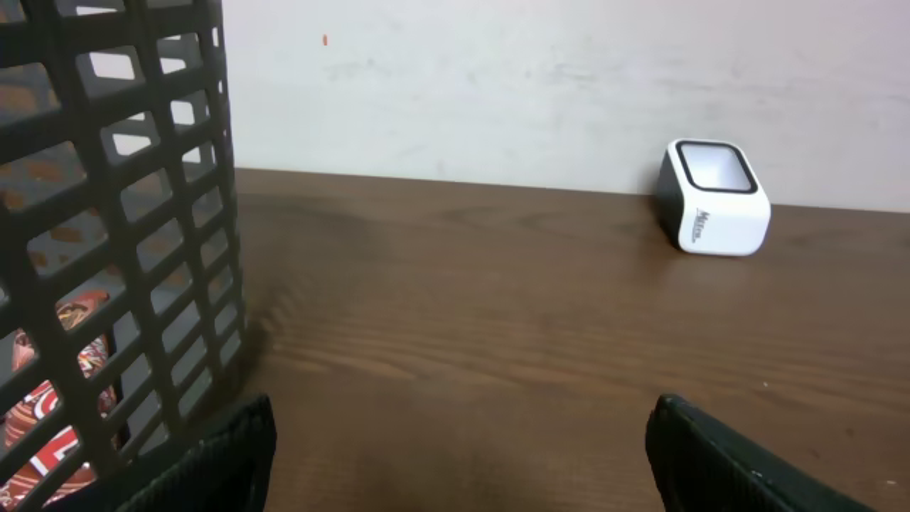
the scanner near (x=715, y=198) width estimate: 11.9 centimetres.
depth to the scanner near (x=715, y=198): 45.6 centimetres.
